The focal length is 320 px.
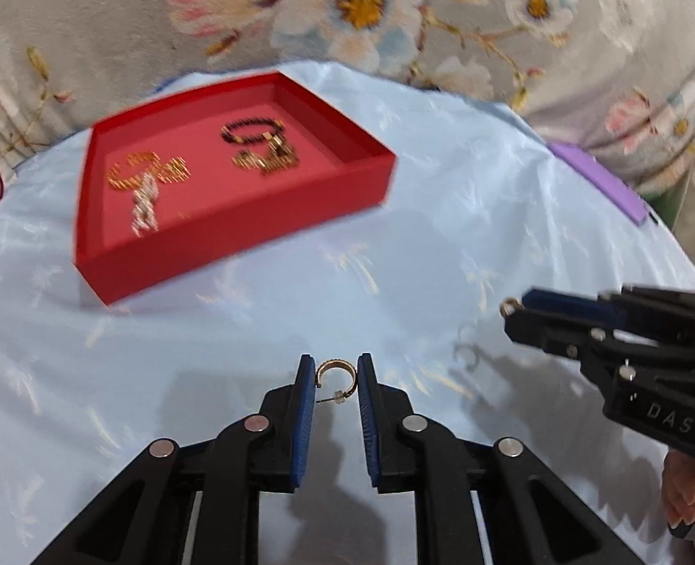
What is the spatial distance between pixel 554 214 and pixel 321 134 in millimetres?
288

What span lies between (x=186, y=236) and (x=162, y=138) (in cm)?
22.3

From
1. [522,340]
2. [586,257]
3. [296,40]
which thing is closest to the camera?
[522,340]

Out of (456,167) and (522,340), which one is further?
(456,167)

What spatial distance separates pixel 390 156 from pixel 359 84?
22.2cm

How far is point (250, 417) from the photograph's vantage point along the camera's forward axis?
8.0cm

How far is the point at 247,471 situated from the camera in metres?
0.06

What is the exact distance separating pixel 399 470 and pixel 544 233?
297 millimetres

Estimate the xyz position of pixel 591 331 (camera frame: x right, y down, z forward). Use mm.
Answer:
(102, 20, 101)

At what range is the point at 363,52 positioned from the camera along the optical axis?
0.38 meters

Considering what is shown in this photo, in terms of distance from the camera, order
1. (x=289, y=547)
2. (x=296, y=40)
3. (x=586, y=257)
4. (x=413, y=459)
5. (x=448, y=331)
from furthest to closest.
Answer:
(x=296, y=40) > (x=586, y=257) > (x=448, y=331) > (x=289, y=547) > (x=413, y=459)

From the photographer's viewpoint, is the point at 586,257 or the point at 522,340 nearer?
the point at 522,340

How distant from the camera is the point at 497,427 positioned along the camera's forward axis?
0.15 metres

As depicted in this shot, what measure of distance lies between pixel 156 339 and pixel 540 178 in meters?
0.47

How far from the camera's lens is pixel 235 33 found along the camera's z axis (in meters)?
0.30

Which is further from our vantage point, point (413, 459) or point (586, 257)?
point (586, 257)

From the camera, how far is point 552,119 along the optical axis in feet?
1.54

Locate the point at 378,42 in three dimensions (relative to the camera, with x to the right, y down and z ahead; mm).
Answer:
(50, -355, 367)

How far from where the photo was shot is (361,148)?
26.4 cm

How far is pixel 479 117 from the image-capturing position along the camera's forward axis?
0.40 m

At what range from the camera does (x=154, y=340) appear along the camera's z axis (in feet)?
0.53

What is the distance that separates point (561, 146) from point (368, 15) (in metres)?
0.47

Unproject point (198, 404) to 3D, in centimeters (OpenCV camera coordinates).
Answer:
(-7.7, 6.4, 14.2)
